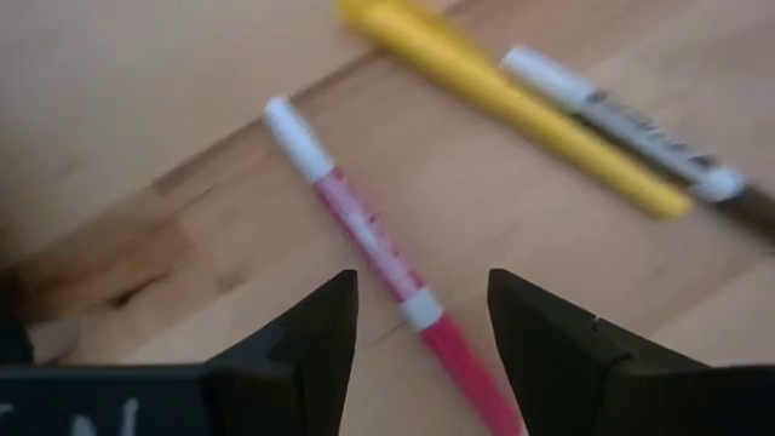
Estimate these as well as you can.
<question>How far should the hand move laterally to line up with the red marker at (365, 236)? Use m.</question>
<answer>left by 0.019 metres</answer>
